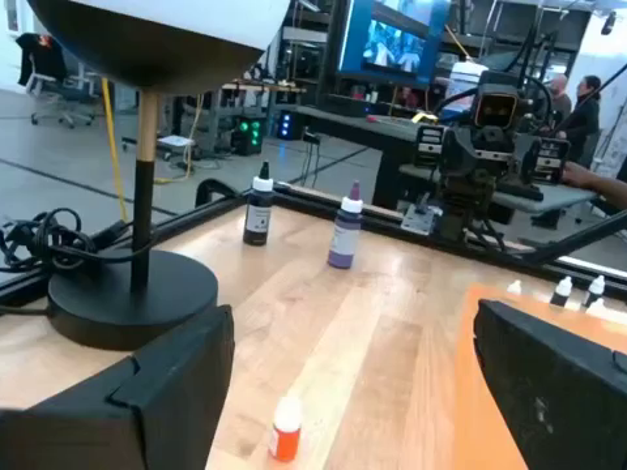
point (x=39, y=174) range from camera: 2.98 metres
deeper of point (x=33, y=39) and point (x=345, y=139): point (x=33, y=39)
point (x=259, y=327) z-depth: 0.42 metres
